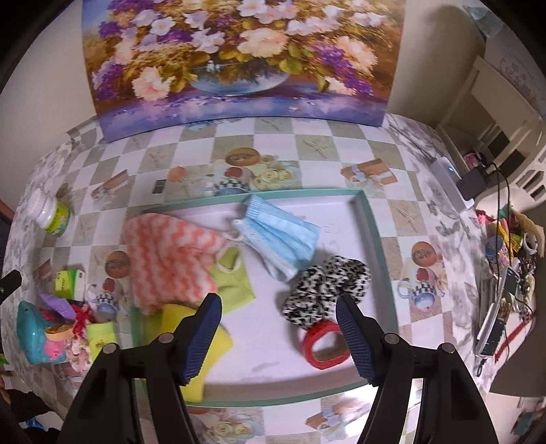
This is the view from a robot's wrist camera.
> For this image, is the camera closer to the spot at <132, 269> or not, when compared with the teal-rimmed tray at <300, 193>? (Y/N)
Y
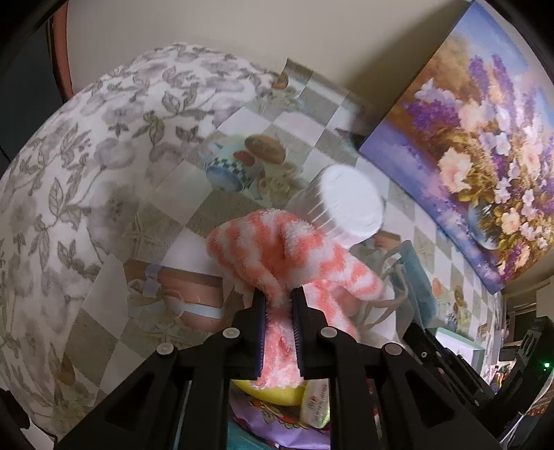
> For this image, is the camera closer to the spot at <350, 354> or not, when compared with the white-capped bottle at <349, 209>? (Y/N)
Y
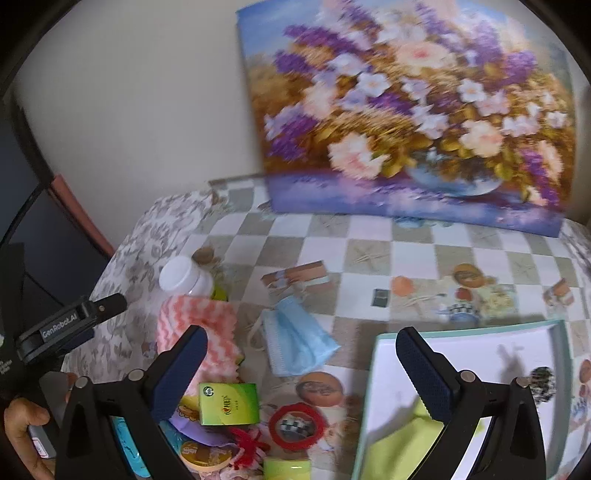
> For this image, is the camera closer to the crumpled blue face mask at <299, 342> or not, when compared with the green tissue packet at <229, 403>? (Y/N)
N
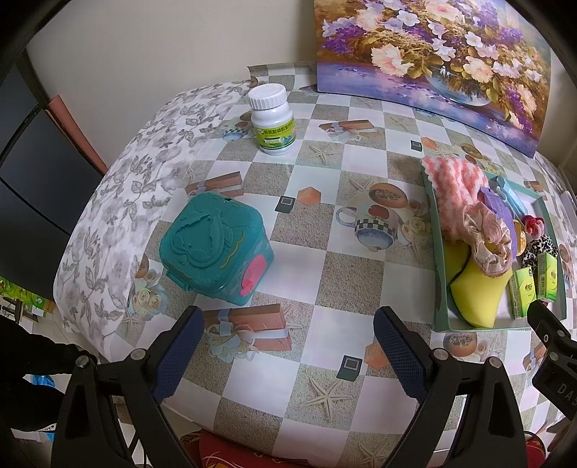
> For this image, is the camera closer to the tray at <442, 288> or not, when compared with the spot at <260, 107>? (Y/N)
Y
